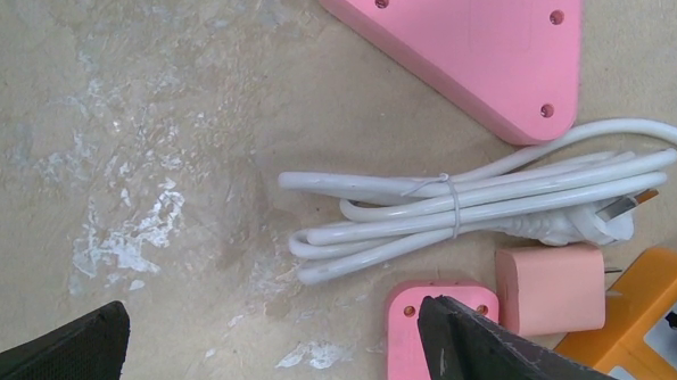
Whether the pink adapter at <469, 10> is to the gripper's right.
Yes.
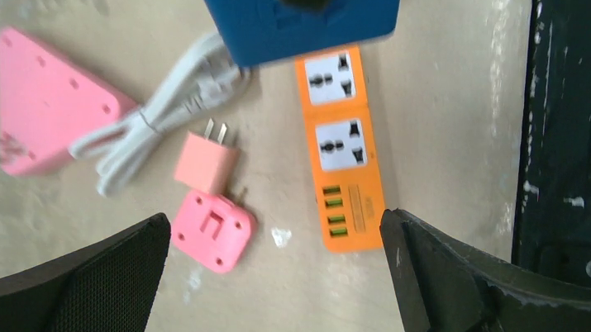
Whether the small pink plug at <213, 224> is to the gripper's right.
No.
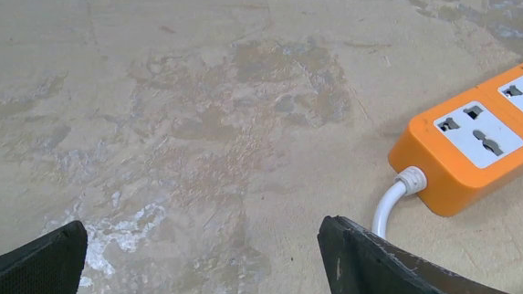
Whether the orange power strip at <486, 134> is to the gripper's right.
Yes.
